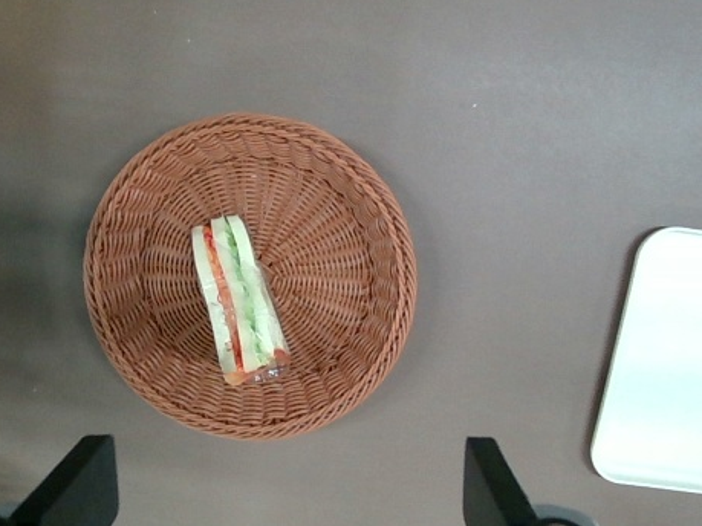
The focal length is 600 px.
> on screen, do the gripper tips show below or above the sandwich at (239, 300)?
below
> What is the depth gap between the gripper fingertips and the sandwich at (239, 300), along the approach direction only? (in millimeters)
approx. 321 millimeters
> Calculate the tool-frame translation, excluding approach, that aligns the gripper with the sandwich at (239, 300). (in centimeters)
left 6.8 centimeters / down 3.8 centimeters
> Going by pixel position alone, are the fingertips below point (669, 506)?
no
